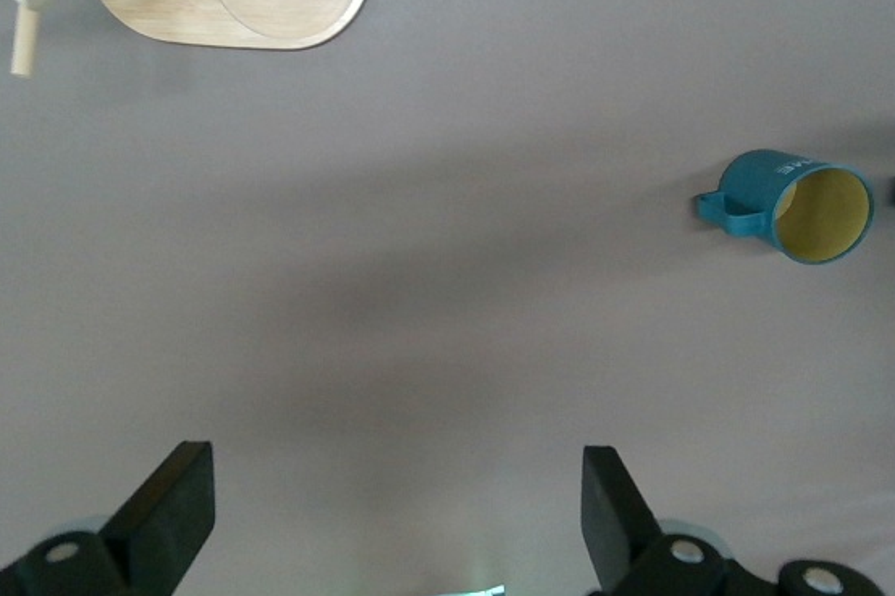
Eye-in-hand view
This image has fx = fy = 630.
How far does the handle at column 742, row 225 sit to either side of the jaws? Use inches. Right: 10.0 inches
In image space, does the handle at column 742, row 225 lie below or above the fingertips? Above
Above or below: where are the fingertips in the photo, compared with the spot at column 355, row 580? Above
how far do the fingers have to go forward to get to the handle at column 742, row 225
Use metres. 0.342 metres
